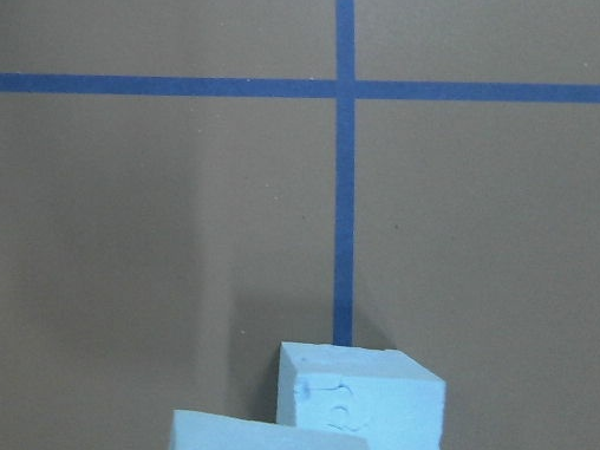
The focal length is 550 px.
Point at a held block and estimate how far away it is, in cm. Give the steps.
Pixel: (265, 442)
Edge pixels: (170, 439), (364, 439)
Span in the image = 364 - 170 = 194 px
Physical span ≈ 5.9 cm
Distance from the camera = focal length * physical span / span in the image = 550 * 5.9 / 194 = 16.7 cm
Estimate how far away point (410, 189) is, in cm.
28.6
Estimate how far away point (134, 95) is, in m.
0.287
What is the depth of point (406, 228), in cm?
28.5
